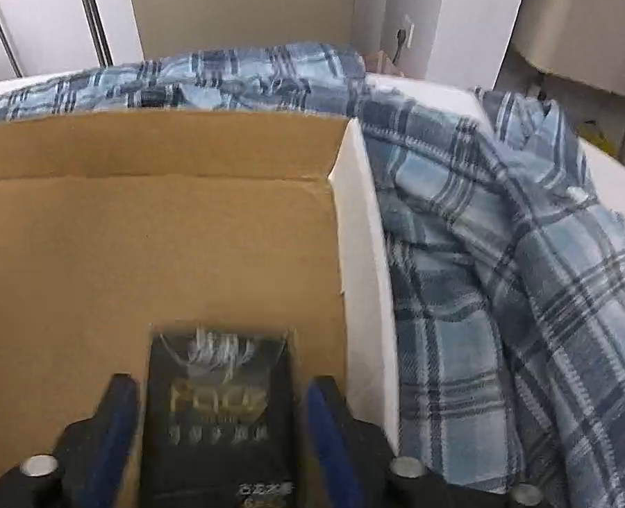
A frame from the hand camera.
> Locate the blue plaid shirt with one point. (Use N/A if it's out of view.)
(496, 264)
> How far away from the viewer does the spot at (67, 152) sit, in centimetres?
18.9
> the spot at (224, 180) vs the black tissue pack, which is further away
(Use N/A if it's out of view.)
spot at (224, 180)
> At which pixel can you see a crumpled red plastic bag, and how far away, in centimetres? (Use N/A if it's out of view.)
N/A
